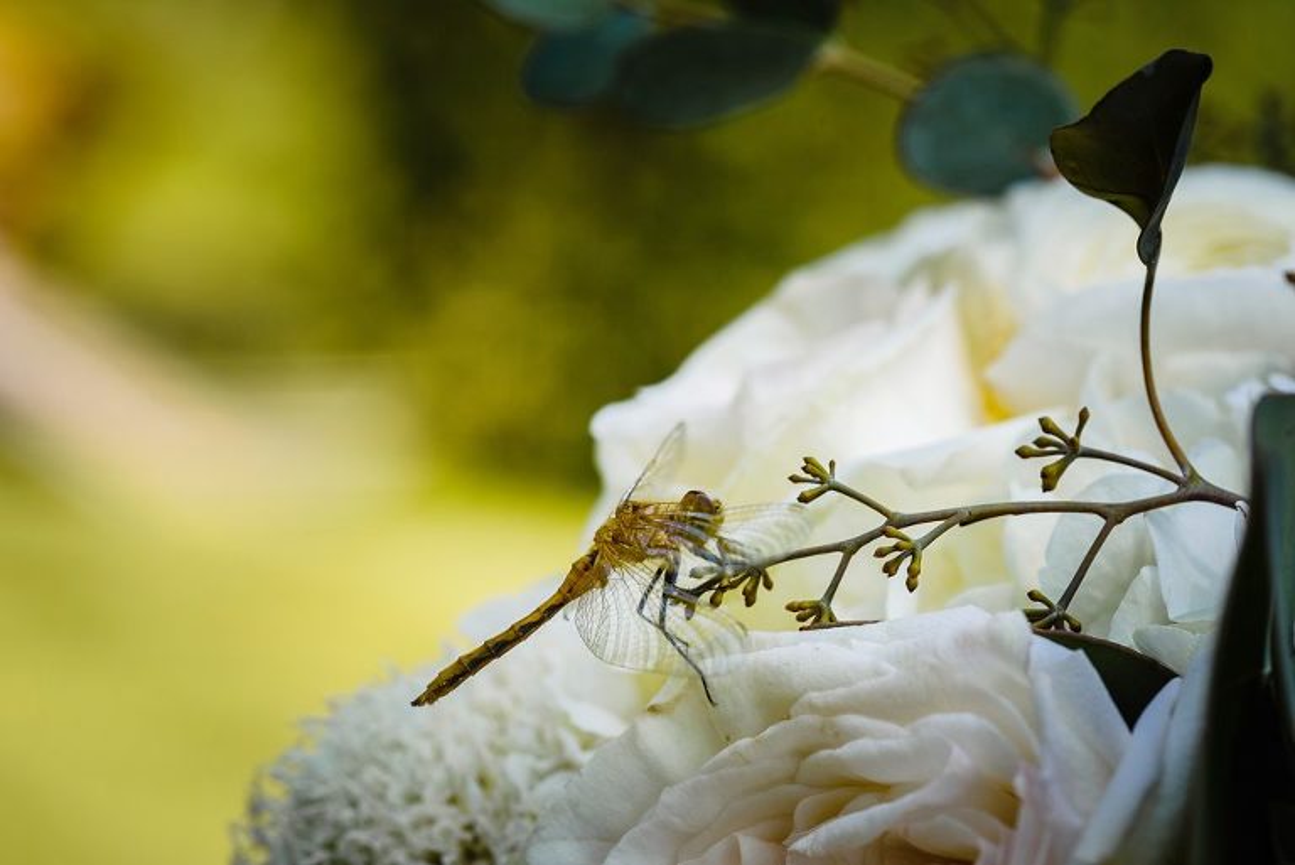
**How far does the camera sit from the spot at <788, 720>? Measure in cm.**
17.4 centimetres

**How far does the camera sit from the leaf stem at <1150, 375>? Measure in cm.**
18.7 centimetres

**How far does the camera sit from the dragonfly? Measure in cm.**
19.5 centimetres

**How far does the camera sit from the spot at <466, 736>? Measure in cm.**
22.0 centimetres

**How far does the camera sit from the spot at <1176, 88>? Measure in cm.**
17.6 centimetres

